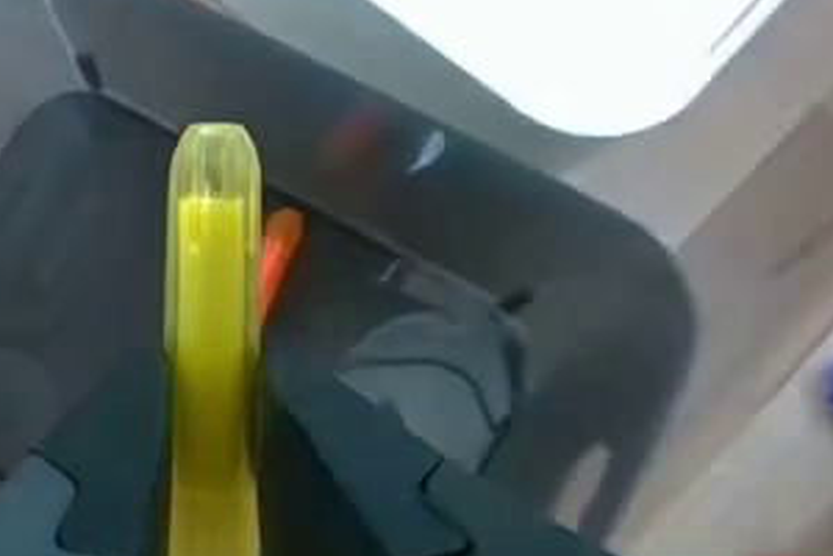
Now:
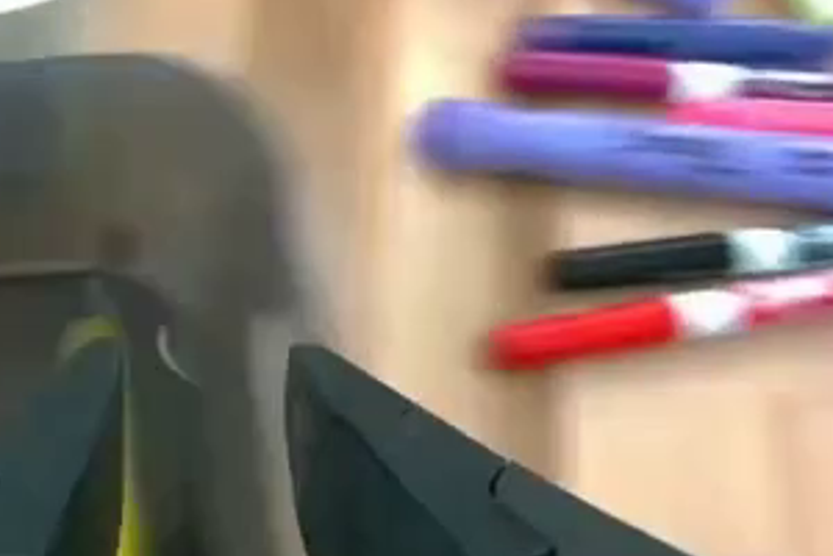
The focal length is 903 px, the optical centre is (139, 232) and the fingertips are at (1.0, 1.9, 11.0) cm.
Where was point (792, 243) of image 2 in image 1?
out of view
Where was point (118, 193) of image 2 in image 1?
[543, 275]
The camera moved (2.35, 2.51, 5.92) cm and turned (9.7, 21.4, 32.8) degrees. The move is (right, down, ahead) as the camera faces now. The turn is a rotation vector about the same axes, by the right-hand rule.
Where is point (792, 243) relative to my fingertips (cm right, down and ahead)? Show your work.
Same point in image 1: out of view, so can't triangulate
Estimated depth ≈ 22.1 cm
Right of the camera ≈ 16.2 cm
Down from the camera ≈ 0.3 cm
Offset = (right, down, depth) - fingertips = (16.2, 0.3, 22.1) - (1.0, 1.9, 11.0) = (15.2, -1.6, 11.1) cm
Between the fingers? no
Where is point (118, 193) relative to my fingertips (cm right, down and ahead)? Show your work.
Same point in image 1: (543, 275)
Lens distortion: small
Without the rotation = (543, 275) rotated by (-9.7, -21.4, -32.8) degrees = (202, 295)
Disparity in y = 295 - 193 = 102 px
Pixels from centre = 295 - 232 = 63 px
Depth = (focal length × move down - pixels from centre × move ahead) / disparity = (903 × 2.51 - 63 × 5.92) / 102 = (2266.53 - 372.96) / 102 = 1893.57 / 102 = 18.6 cm
Right of the camera = (x - centre x) × depth / focal length = (118 - 139) × 18.6 / 903 = -0.4 cm
Down from the camera = (y - centre y) × depth / focal length = (193 - 232) × 18.6 / 903 = -0.8 cm
Offset = (right, down, depth) - fingertips = (-0.4, -0.8, 18.6) - (1.0, 1.9, 11.0) = (-1.4, -2.7, 7.6) cm
Between the fingers? no
